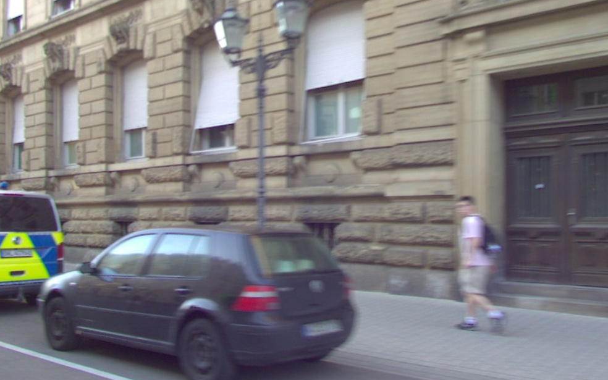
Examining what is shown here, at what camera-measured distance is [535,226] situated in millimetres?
10098

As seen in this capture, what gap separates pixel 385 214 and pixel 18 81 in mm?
15630

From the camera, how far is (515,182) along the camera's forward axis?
34.1 ft

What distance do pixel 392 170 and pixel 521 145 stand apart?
2370 mm

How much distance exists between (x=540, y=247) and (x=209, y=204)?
764 cm

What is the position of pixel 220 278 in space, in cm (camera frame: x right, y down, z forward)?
(-74, 76, 536)

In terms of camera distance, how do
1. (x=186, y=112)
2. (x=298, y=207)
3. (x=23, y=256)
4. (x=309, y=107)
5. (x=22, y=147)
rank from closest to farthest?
(x=23, y=256), (x=298, y=207), (x=309, y=107), (x=186, y=112), (x=22, y=147)

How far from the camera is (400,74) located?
36.9 feet

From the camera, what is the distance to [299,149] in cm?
1306

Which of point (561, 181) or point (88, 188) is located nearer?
point (561, 181)

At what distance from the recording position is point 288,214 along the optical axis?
42.6ft

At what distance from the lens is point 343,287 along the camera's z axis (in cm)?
591

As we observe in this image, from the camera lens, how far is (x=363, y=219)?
1178 centimetres

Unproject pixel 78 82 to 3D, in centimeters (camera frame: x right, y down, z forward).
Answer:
(-727, -335, 1977)

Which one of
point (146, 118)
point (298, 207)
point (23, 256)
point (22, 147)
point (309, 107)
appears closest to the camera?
point (23, 256)

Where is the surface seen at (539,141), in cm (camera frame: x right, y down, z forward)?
(381, -77, 1009)

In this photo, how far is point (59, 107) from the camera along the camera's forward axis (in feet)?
66.6

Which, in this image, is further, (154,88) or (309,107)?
(154,88)

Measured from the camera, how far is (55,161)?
2017 centimetres

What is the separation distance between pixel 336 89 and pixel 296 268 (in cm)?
1070

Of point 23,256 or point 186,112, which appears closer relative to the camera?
point 23,256

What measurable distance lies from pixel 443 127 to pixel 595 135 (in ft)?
7.68

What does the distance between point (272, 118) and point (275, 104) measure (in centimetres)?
33
